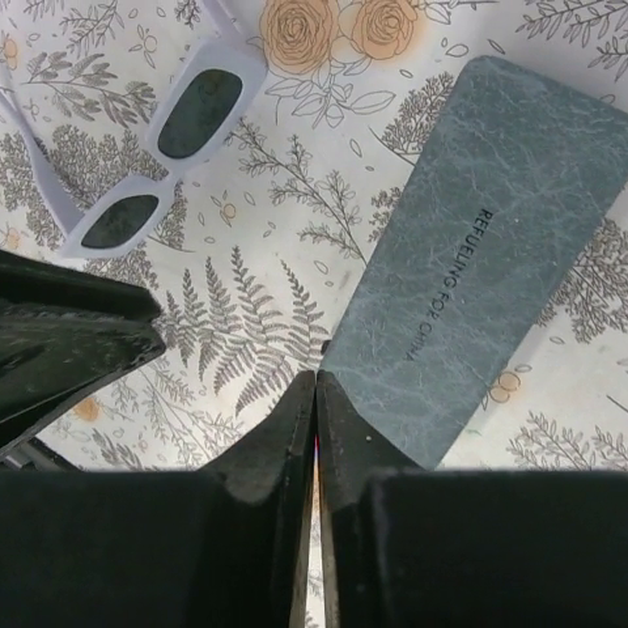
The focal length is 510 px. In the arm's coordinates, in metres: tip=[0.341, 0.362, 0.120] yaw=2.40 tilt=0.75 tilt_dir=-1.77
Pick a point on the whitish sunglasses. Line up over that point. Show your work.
Whitish sunglasses: pixel (164, 149)
Spot straight below the gripper: (385, 331)
Error right in the picture ≈ -0.111 m
Error up in the picture ≈ 0.074 m
Picture right, in the arm's axes = (cos(yaw), sin(yaw)) = (cos(2.40), sin(2.40)) = (-0.737, 0.675)
Picture up, in the arm's axes = (-sin(yaw), cos(yaw)) = (-0.675, -0.737)
Move = error right × picture right + error up × picture up = -0.111 × (-0.737, 0.675) + 0.074 × (-0.675, -0.737) = (0.032, -0.129) m
Target = tip + move = (0.341, 0.362) + (0.032, -0.129) = (0.373, 0.233) m
Length of the move = √(0.032² + (-0.129)²) = 0.133 m
Already lined up (within 0.02 m)? 0.133 ≥ 0.02, so no
